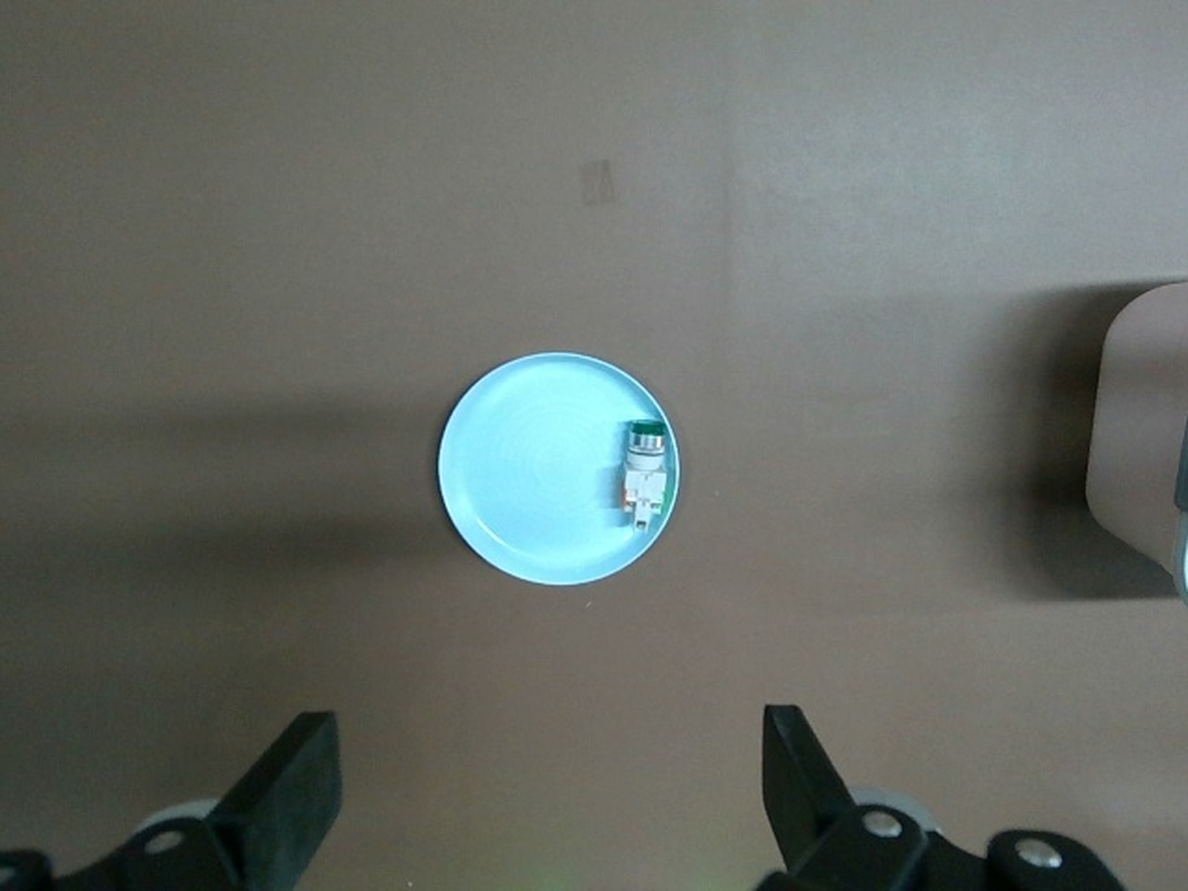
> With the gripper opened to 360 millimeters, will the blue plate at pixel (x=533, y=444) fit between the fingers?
Yes
